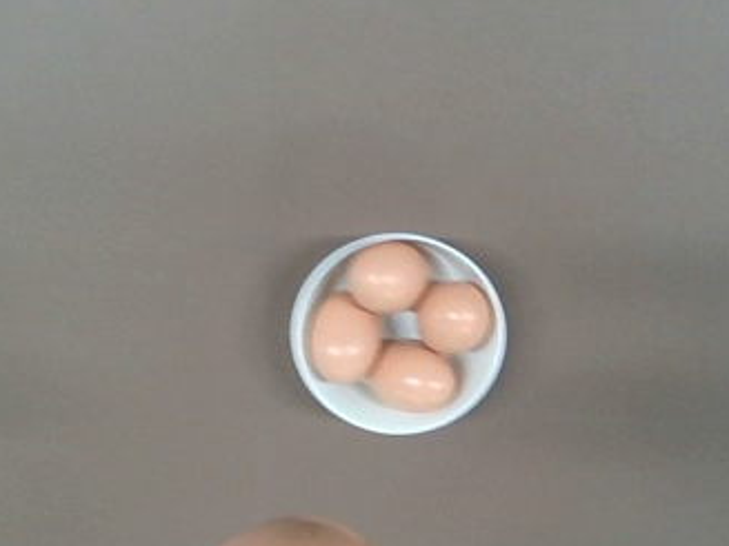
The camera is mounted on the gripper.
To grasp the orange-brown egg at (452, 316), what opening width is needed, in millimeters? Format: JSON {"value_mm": 41}
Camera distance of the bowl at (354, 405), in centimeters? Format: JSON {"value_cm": 50.8}
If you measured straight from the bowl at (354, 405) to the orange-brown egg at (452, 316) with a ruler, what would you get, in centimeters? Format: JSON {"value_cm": 8.0}
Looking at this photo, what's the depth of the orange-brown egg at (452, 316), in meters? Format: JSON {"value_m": 0.478}
